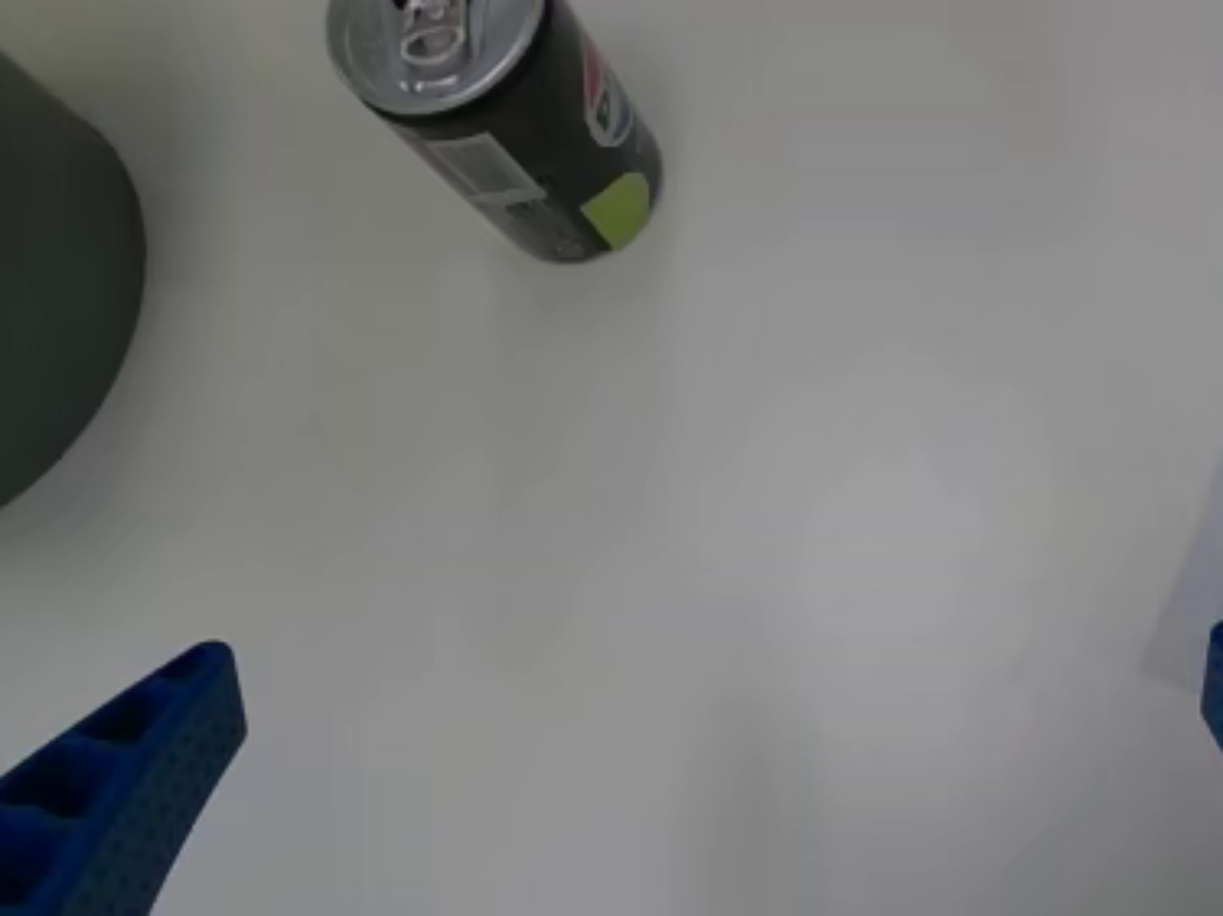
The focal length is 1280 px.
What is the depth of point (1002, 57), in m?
0.366
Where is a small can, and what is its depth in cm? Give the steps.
Position in the image: (461, 37)
Edge pixels: (431, 160), (574, 17)
Apparent span = √((574 − 431)² + (160 − 17)²) = 202 px
Real span ≈ 4.7 cm
Distance from the camera = focal length × real span ÷ apparent span = 1280 × 4.7 ÷ 202 = 29.8 cm
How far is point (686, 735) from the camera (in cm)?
33.0
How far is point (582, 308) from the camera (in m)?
0.371
